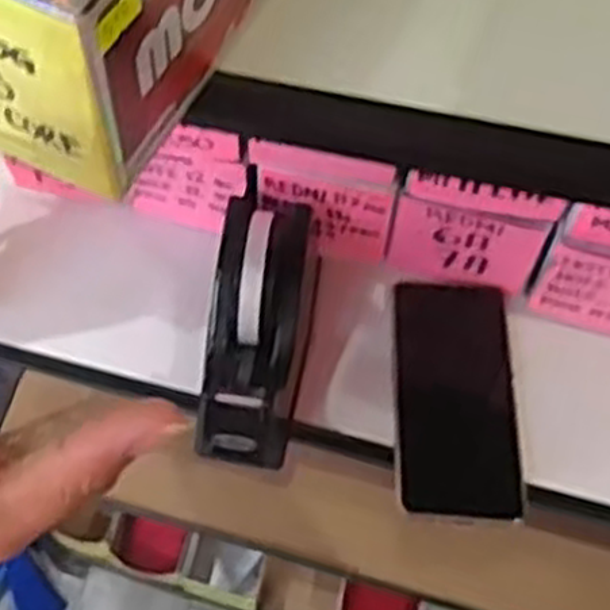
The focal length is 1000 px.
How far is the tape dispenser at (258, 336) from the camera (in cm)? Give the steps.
Edge pixels: (254, 167), (213, 458)
Physical size ≈ 19.2 cm
Apparent size = √((254 - 213)² + (458 - 167)²) = 294 px
Distance = focal length · physical size / apparent size = 1000 · 19.2 / 294 = 65.3 cm
